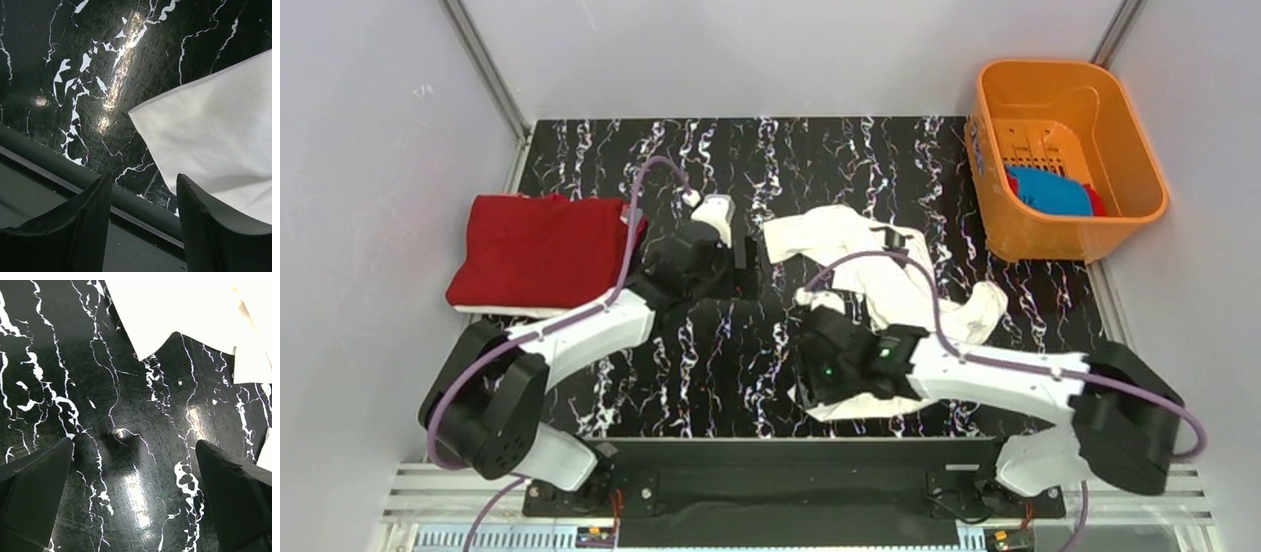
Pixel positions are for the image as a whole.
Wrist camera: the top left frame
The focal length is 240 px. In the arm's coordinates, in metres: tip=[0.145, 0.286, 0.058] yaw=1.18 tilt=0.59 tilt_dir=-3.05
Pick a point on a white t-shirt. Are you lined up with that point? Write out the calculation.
White t-shirt: at (253, 122)
Spot straight below the gripper: (161, 154)
Error right in the image ≈ 0.065 m
Error up in the image ≈ 0.030 m
Image right, in the arm's axes = (cos(yaw), sin(yaw)) = (cos(1.18), sin(1.18)) = (0.381, 0.925)
Image up, in the arm's axes = (-sin(yaw), cos(yaw)) = (-0.925, 0.381)
Move = error right × image right + error up × image up = 0.065 × (0.381, 0.925) + 0.030 × (-0.925, 0.381) = (-0.003, 0.072) m
New position = tip + move = (0.145, 0.286) + (-0.003, 0.072) = (0.142, 0.358) m
Distance to move = √((-0.003)² + 0.072²) = 0.072 m
Lined up (within 0.02 m)? 0.072 ≥ 0.02, so no
